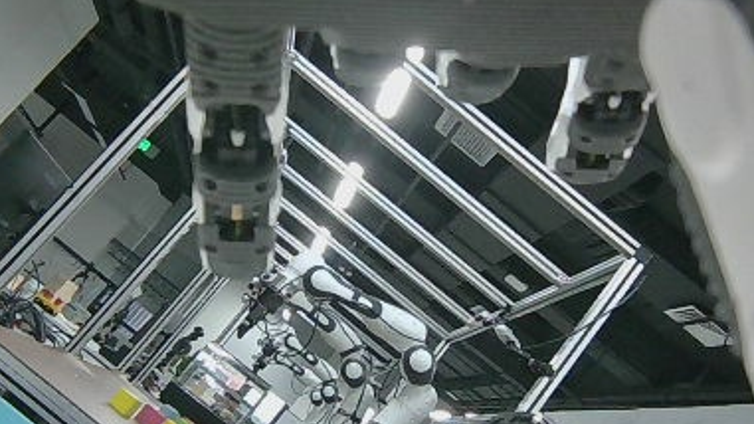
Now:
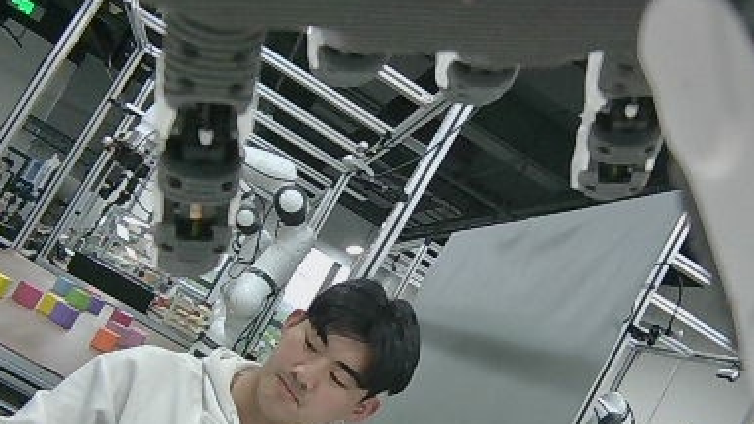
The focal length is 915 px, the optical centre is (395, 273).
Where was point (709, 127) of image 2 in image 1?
on the gripper
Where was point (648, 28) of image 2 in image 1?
on the gripper
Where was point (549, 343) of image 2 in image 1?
out of view
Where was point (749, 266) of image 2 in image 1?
on the gripper
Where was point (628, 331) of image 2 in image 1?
out of view
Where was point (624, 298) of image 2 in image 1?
out of view
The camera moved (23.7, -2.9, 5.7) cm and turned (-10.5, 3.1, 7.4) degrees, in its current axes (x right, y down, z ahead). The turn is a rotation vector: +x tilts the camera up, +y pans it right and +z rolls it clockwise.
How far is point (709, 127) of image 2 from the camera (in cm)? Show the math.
Same point in image 1: it moves with the camera, so can't triangulate
Depth by eye: about 8.7 cm
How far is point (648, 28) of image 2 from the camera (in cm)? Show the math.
Same point in image 1: it moves with the camera, so can't triangulate
Depth by eye: about 9.0 cm
